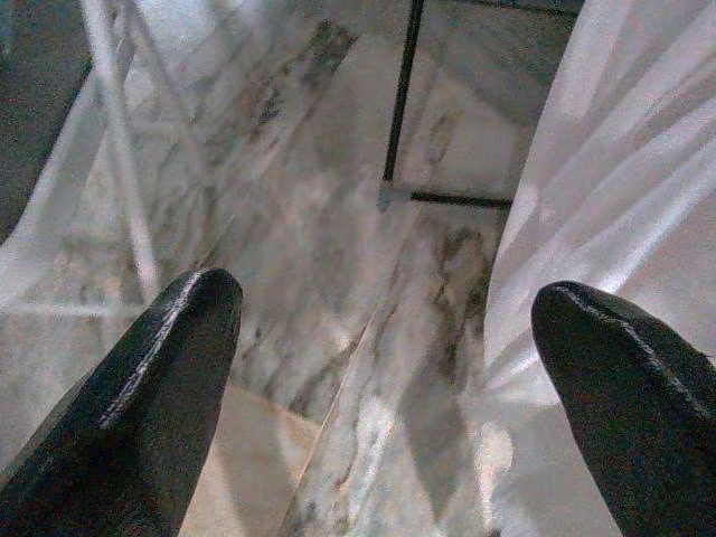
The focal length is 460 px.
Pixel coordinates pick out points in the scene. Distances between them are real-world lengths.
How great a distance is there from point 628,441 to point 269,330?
2.203 ft

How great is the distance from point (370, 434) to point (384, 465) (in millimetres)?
47

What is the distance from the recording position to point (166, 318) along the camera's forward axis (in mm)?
73

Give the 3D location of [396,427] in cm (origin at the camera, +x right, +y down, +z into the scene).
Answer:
(5.4, 23.7, 67.2)

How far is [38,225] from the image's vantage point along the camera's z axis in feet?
1.123

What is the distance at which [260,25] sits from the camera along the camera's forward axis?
995 millimetres

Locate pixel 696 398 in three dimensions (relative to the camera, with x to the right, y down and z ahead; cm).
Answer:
(4.5, 1.8, 6.0)

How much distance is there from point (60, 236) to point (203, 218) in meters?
0.424

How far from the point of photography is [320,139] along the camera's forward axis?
34.71 inches

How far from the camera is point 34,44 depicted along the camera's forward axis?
0.412 m

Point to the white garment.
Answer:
(604, 201)

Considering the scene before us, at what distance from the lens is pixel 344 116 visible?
911mm

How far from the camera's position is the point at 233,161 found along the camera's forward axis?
840 millimetres

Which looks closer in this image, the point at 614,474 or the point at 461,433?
the point at 614,474

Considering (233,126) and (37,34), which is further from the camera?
(233,126)

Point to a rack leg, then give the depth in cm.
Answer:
(402,100), 69.7 cm

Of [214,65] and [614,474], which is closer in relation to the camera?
[614,474]

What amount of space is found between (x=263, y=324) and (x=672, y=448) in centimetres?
68.5

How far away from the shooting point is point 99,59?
0.393 m
